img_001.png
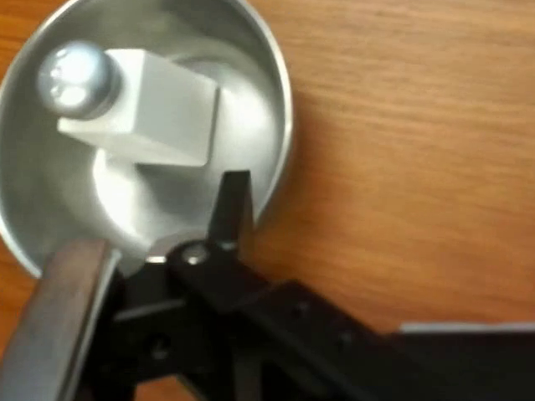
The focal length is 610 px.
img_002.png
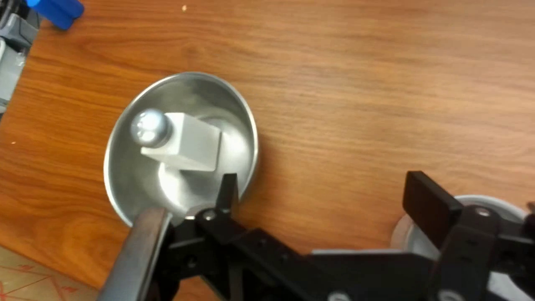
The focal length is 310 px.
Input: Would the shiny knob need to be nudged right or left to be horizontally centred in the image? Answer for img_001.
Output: Right
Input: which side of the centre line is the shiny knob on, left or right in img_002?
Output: Left
